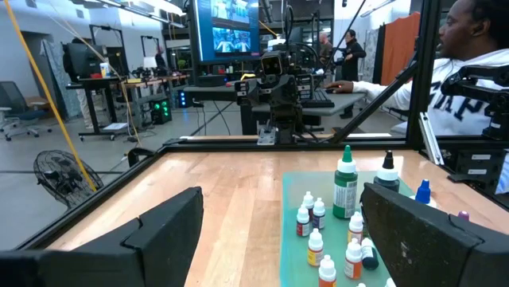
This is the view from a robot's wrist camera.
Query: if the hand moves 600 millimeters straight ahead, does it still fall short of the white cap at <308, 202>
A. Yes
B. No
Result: B
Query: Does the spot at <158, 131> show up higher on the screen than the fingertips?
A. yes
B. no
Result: A
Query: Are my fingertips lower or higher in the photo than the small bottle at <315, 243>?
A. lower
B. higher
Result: B
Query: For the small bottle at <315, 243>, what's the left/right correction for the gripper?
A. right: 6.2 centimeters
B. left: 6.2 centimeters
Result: A
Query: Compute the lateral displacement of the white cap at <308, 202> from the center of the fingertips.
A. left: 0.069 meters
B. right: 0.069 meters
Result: B
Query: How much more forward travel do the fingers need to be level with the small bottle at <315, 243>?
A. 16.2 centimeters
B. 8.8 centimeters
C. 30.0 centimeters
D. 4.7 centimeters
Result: A
